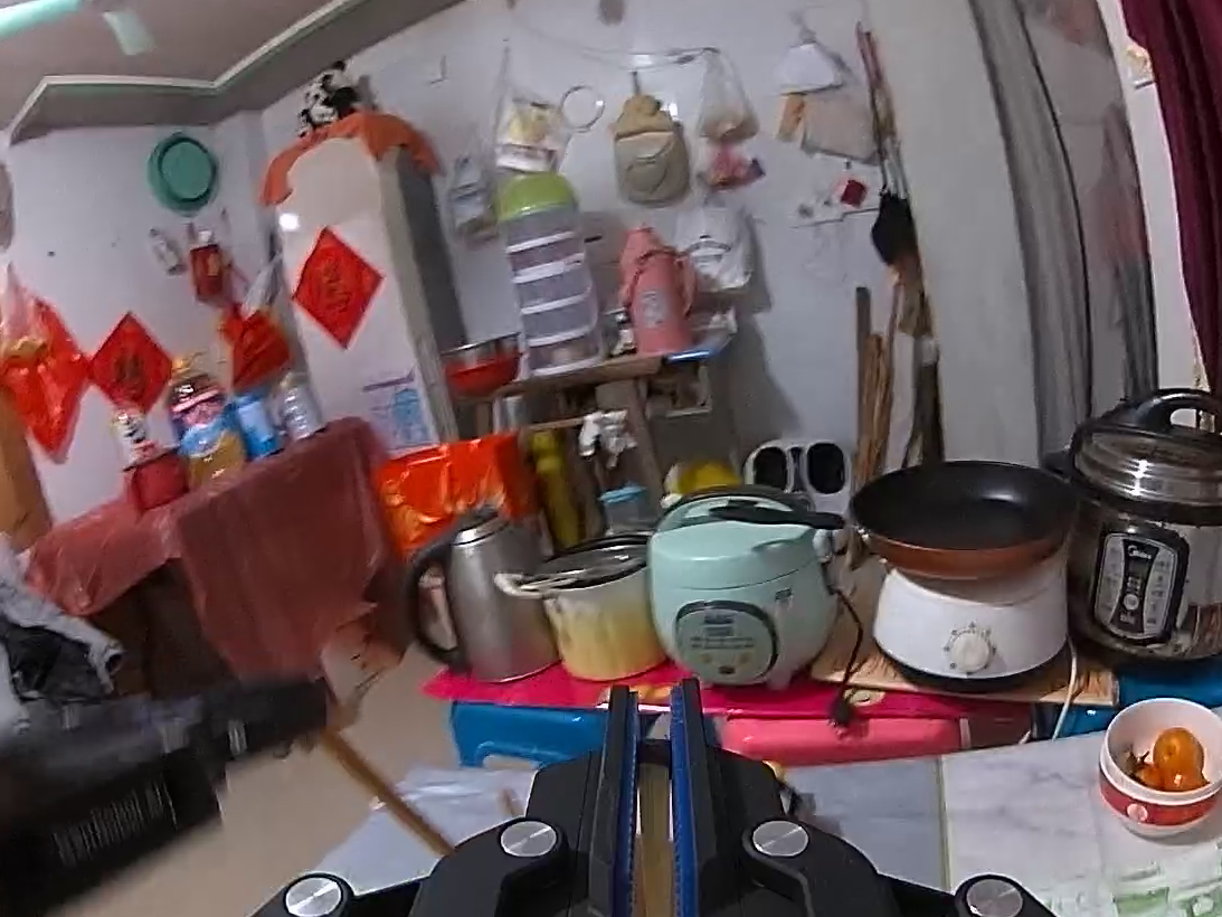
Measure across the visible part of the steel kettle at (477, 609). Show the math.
Actual size ≈ 23.0 cm
Edge pixels: (463, 514), (489, 680)
Size in pixels = sqrt((489 - 463)^2 + (680 - 514)^2) = 168 px
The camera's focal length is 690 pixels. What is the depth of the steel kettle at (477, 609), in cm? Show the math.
Depth = focal length * actual size / size in pixels = 690 * 23.0 / 168 = 94.5 cm
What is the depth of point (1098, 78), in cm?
141.2
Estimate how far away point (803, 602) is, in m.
0.73
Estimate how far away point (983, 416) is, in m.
1.88
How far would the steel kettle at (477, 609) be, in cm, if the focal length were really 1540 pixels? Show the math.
Depth = focal length * actual size / size in pixels = 1540 * 23.0 / 168 = 210.8 cm
